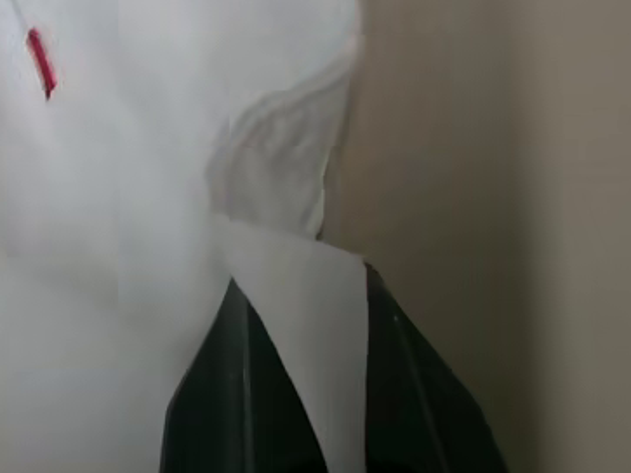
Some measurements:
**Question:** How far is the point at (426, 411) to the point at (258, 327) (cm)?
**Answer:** 2cm

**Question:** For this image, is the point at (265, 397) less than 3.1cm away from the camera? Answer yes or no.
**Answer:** no

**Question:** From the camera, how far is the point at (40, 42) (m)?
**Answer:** 0.13m

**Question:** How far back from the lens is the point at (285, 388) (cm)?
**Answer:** 7cm

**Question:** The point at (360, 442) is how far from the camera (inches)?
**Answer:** 3in

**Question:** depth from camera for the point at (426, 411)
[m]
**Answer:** 0.07m

